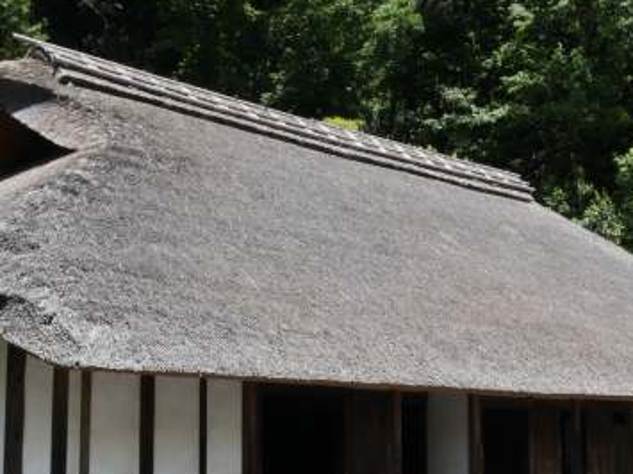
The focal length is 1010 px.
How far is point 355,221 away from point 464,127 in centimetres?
1715

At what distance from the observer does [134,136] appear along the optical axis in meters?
11.3

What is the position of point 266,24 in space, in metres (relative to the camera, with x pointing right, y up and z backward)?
(-1.38, 6.08, -29.64)

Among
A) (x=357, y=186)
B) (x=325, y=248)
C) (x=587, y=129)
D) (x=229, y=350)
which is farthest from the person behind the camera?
(x=587, y=129)

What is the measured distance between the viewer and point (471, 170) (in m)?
18.0

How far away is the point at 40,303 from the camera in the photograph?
776cm

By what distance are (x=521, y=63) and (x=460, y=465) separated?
19.8m

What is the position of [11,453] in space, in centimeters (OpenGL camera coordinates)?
(-258, -185, -879)

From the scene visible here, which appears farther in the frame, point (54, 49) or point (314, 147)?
point (314, 147)

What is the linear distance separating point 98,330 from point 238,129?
6.64 metres

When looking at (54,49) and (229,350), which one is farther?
(54,49)

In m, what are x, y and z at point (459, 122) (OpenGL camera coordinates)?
(4.11, 3.29, -28.87)

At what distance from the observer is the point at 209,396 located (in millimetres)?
10042

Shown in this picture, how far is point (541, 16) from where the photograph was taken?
29745mm

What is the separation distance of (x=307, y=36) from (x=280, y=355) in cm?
2187

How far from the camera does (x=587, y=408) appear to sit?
13.7m

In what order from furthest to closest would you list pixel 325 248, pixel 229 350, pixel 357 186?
pixel 357 186
pixel 325 248
pixel 229 350

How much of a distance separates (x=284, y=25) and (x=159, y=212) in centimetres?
2025

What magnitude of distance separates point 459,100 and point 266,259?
20075mm

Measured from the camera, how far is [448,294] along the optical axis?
1145cm

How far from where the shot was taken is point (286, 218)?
11.5 metres

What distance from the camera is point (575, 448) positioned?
12.4 m

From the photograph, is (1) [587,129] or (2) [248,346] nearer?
(2) [248,346]
